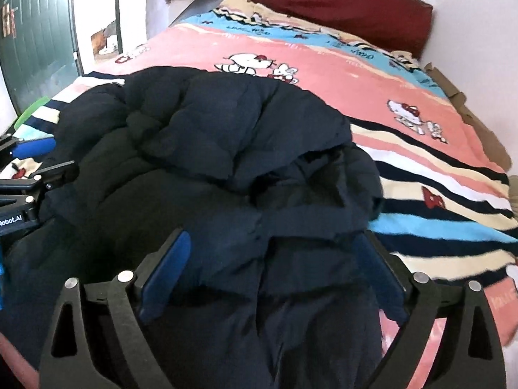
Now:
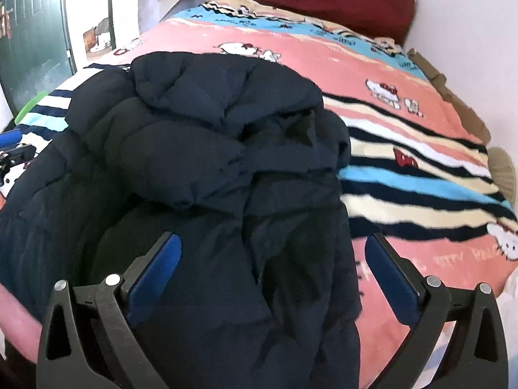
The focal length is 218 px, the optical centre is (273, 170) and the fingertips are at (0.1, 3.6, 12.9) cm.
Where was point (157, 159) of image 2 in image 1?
[145, 238]
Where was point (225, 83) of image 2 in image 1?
[235, 120]
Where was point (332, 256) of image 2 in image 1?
[359, 347]
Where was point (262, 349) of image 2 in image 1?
out of view
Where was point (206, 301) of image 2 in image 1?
out of view
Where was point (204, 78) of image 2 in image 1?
[210, 113]
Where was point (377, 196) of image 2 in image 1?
[406, 251]
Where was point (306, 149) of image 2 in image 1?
[335, 211]
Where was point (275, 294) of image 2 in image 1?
out of view
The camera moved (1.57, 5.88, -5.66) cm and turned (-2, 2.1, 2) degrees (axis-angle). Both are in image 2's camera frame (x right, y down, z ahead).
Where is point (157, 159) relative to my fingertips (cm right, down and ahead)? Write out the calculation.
Same point in image 1: (145, 238)
Lens distortion: too large to triangulate
Depth by eye ≈ 20.2 cm
Right of the camera ≈ -12.0 cm
Down from the camera ≈ -1.1 cm
Offset = (right, down, depth) − fingertips = (-12.0, -1.1, 20.2) − (0.1, 3.6, 12.9) = (-12.1, -4.7, 7.3) cm
Is that point where the fingertips would close? no
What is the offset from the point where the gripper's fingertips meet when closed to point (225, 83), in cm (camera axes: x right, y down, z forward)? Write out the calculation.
Same point in image 1: (235, 120)
Lens distortion: too large to triangulate
Depth by eye ≈ 25.9 cm
Right of the camera ≈ -6.1 cm
Down from the camera ≈ -11.1 cm
Offset = (right, down, depth) − fingertips = (-6.1, -11.1, 25.9) − (0.1, 3.6, 12.9) = (-6.2, -14.7, 13.0) cm
Is that point where the fingertips would close? no
